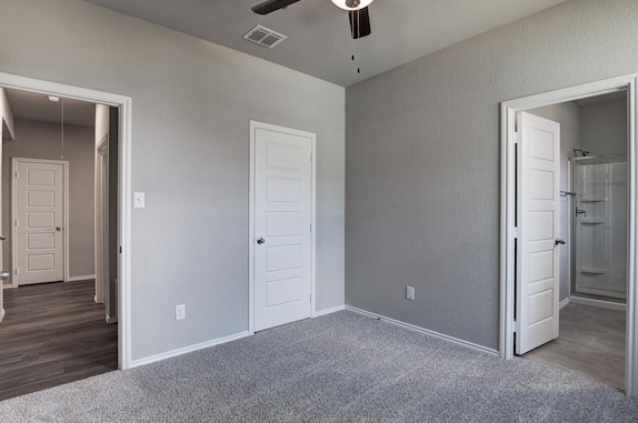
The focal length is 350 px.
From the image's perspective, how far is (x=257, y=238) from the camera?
3458 millimetres

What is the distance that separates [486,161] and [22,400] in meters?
3.78

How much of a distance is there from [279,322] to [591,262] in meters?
4.18

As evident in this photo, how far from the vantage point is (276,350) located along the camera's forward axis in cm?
305

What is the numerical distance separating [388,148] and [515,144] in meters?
1.24

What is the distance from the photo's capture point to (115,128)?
12.1 feet

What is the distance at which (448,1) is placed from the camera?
2457 millimetres

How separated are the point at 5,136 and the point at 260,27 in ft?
15.8

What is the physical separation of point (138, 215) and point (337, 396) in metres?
1.97

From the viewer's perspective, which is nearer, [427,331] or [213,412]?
[213,412]

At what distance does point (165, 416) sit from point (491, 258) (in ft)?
8.71

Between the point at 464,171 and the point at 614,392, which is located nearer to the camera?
the point at 614,392

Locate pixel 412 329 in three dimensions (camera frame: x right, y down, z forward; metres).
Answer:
(0.94, 1.17, 3.53)

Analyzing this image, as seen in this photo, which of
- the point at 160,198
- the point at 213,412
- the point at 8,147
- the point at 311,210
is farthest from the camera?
the point at 8,147

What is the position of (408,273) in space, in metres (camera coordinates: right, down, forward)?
(0.91, 0.63, 3.59)

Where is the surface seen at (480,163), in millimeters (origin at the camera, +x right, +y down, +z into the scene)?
(1394, -414, 3029)

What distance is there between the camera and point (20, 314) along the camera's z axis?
409cm

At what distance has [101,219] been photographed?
182 inches

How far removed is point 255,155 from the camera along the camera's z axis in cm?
342

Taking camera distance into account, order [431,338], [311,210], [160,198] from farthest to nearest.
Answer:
[311,210]
[431,338]
[160,198]

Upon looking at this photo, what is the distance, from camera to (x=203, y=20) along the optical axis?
8.93ft

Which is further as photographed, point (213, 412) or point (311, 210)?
point (311, 210)

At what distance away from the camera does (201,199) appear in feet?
10.1
